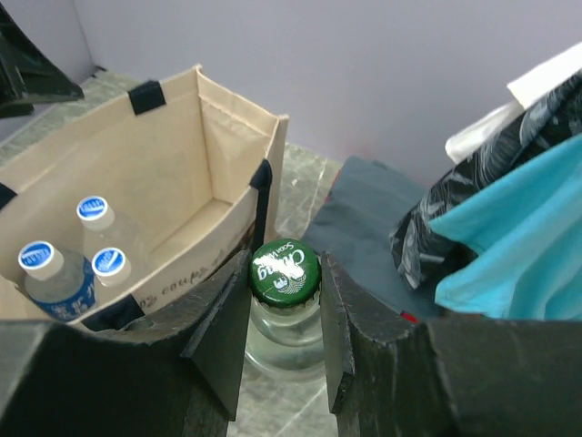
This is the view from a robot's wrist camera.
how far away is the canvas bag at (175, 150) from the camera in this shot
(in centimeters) 47.9 cm
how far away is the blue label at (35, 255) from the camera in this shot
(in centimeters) 32.7 cm
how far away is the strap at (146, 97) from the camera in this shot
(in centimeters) 40.3 cm
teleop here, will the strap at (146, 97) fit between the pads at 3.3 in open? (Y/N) Y
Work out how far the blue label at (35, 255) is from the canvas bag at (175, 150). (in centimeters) 21.1 cm
